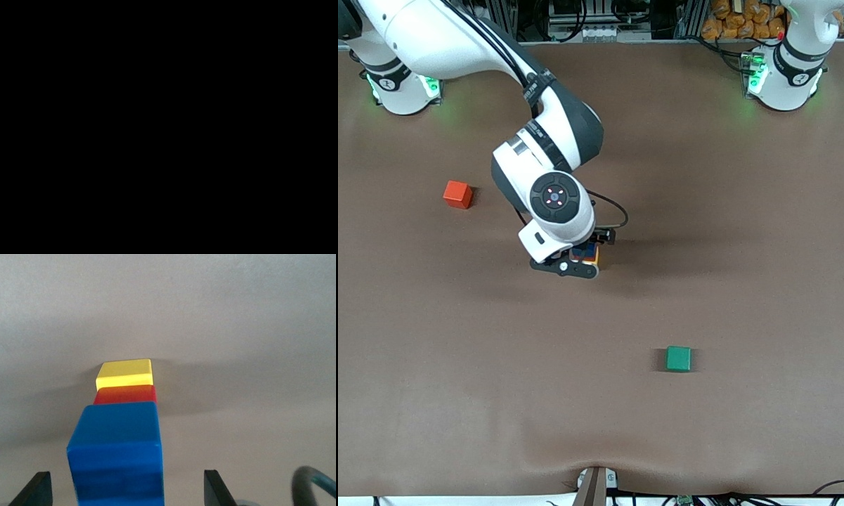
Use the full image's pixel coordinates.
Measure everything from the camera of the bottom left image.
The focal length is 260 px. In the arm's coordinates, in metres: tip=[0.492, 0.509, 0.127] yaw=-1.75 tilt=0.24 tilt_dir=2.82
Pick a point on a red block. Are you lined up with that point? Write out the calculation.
Red block: pixel (125, 395)
Where the gripper would land: (127, 474)
Offset right in the picture ~ -0.006 m
Offset up in the picture ~ 0.028 m
Picture right, in the arm's axes = (cos(yaw), sin(yaw)) = (cos(-1.75), sin(-1.75)) = (-0.178, -0.984)
Picture up, in the arm's axes = (-sin(yaw), cos(yaw)) = (0.984, -0.178)
Move = offset right * picture right + offset up * picture up = -0.006 * (-0.178, -0.984) + 0.028 * (0.984, -0.178) = (0.029, 0.001) m
Goal = tip + move = (0.492, 0.509) + (0.029, 0.001) = (0.521, 0.510) m
Length of the move = sqrt(0.029**2 + 0.001**2) = 0.029 m
Lined up (within 0.02 m)? 0.029 >= 0.02, so no
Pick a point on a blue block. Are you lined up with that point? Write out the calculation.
Blue block: pixel (117, 460)
Where the gripper would land: (127, 474)
Offset right in the picture ~ -0.003 m
Offset up in the picture ~ 0.026 m
Picture right, in the arm's axes = (cos(yaw), sin(yaw)) = (cos(-1.75), sin(-1.75)) = (-0.178, -0.984)
Picture up, in the arm's axes = (-sin(yaw), cos(yaw)) = (0.984, -0.178)
Move = offset right * picture right + offset up * picture up = -0.003 * (-0.178, -0.984) + 0.026 * (0.984, -0.178) = (0.026, -0.002) m
Goal = tip + move = (0.492, 0.509) + (0.026, -0.002) = (0.518, 0.507) m
Length of the move = sqrt(0.026**2 + (-0.002)**2) = 0.026 m
Lined up (within 0.02 m)? 0.026 >= 0.02, so no
